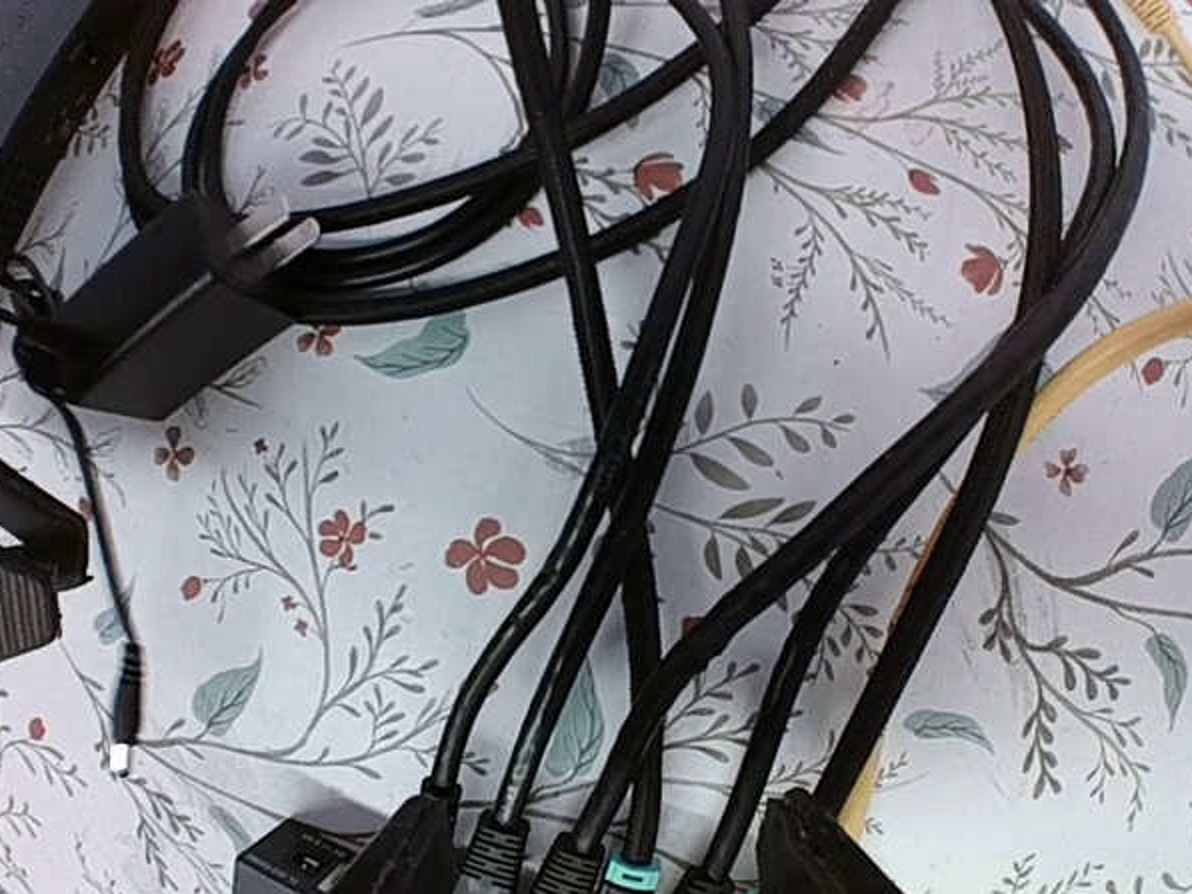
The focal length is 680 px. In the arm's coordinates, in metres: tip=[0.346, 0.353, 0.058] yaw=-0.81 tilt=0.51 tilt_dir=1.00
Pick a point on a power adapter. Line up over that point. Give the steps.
Power adapter: at (179, 309)
Going straight down, the gripper lands at: (626, 758)
Offset right in the picture ≈ -0.084 m
Offset up in the picture ≈ 0.088 m
Picture right, in the arm's axes = (cos(yaw), sin(yaw)) = (cos(-0.81), sin(-0.81)) = (0.689, -0.724)
Picture up, in the arm's axes = (-sin(yaw), cos(yaw)) = (0.724, 0.689)
Move = offset right × picture right + offset up × picture up = -0.084 × (0.689, -0.724) + 0.088 × (0.724, 0.689) = (0.006, 0.121) m
New position = tip + move = (0.346, 0.353) + (0.006, 0.121) = (0.352, 0.474) m
Length of the move = √(0.006² + 0.121²) = 0.121 m
Lined up to begin with (within 0.02 m)? 0.121 ≥ 0.02, so no
